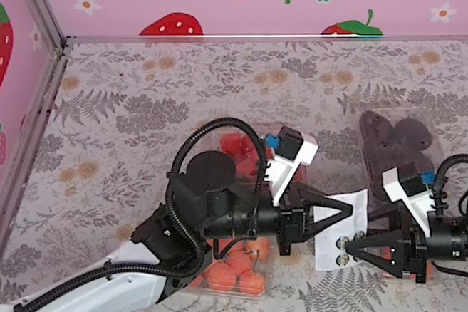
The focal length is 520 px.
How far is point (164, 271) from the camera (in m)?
0.57
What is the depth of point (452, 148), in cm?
105.0
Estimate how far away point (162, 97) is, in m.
1.13
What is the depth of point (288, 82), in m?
1.17
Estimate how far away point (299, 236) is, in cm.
66.0
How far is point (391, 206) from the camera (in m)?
0.71
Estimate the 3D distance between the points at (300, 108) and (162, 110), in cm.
29.6
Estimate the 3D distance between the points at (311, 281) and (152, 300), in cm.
37.9
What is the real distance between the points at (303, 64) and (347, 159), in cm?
27.0
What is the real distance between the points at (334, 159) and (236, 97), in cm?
25.7
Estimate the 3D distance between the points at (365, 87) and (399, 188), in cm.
52.4
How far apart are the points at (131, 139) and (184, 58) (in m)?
0.24
